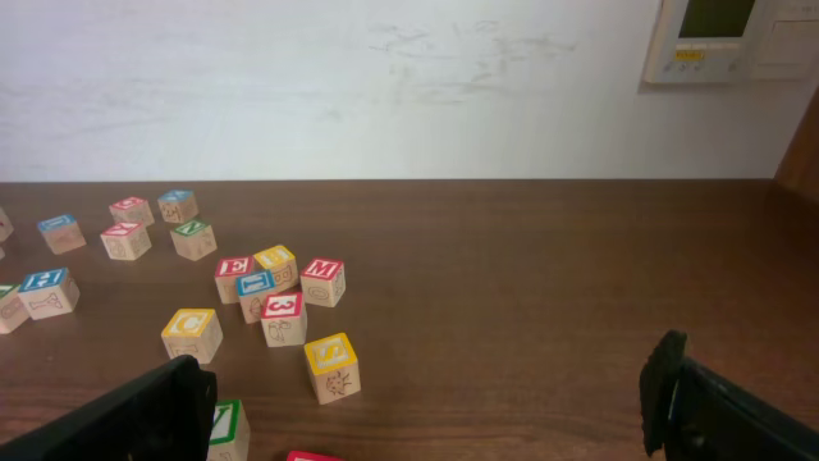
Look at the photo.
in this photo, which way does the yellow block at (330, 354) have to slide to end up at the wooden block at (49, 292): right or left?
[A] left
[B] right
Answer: A
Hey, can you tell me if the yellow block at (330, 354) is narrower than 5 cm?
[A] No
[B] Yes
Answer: B
